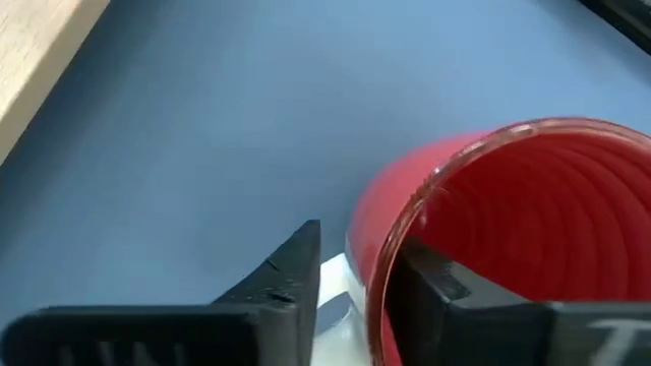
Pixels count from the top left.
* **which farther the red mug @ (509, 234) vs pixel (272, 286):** The red mug @ (509, 234).
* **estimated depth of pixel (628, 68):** 19 cm.
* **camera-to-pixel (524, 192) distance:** 13 cm.
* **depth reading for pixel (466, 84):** 18 cm.
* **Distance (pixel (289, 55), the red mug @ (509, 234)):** 14 cm.
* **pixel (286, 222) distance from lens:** 18 cm.
